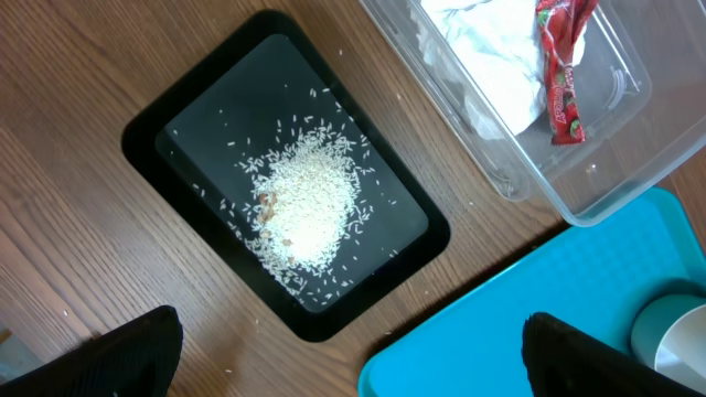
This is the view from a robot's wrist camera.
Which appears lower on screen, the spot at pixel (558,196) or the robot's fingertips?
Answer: In the image, the robot's fingertips appear lower than the spot at pixel (558,196).
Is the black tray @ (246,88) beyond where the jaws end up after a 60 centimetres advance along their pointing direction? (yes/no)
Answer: no
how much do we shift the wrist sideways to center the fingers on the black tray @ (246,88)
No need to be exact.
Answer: Should be 10 centimetres left.
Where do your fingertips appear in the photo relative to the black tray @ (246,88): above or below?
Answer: The fingertips appear below the black tray @ (246,88) in the photo.
